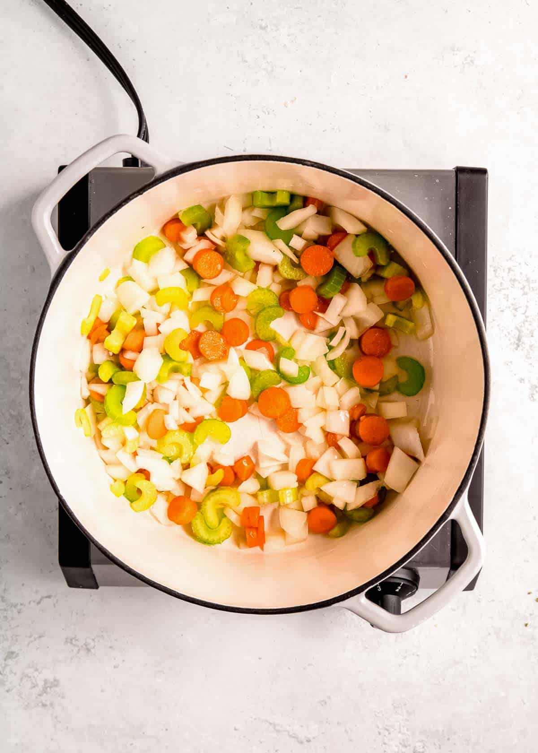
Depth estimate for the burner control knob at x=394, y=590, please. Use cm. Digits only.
61.5

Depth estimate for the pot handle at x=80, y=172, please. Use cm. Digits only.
55.8

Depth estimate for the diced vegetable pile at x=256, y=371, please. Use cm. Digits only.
66.4

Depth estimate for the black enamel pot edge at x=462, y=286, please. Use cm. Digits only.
55.9

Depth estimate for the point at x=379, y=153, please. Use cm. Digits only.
69.9

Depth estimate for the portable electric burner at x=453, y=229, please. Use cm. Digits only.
62.1

